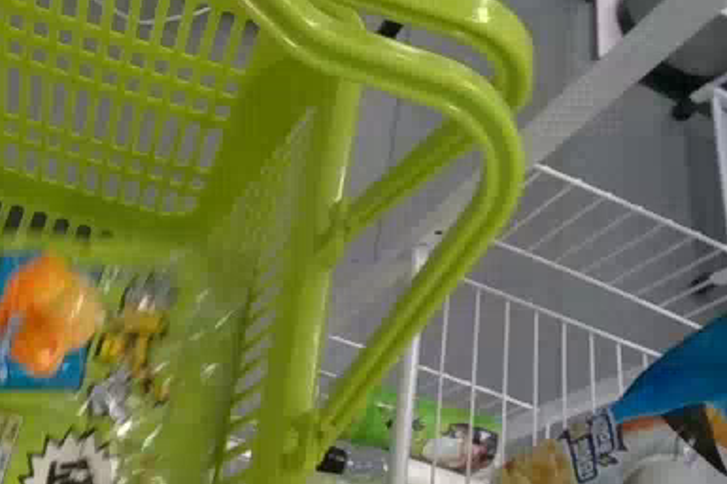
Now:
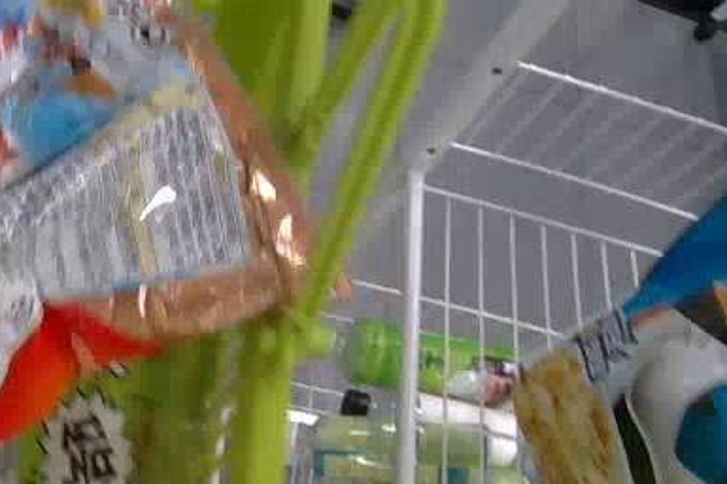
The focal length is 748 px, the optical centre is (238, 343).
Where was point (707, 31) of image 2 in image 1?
[685, 111]
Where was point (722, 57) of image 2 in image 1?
[697, 138]
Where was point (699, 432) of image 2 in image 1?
out of view
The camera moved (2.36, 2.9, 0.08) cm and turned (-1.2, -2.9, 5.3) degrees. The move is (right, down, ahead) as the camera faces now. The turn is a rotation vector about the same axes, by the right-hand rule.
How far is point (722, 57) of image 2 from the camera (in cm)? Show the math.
Match in image 1: (697, 138)
Lens distortion: small
With the camera's turn undone = (697, 138) rotated by (1.2, 2.9, -5.3) degrees = (731, 69)
Disparity in y = 69 - 57 = 12 px
Pixels from centre = 69 - 343 = -274 px
Depth = (focal length * move down - pixels from centre * move ahead) / disparity = (748 * 2.9 - (-274) * 0.08) / 12 = (2169.2 - (-21.92)) / 12 = 2191.12 / 12 = 182.6 cm
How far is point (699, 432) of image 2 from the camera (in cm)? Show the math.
Match in image 1: out of view, so can't triangulate
Estimated depth ~ 34.2 cm
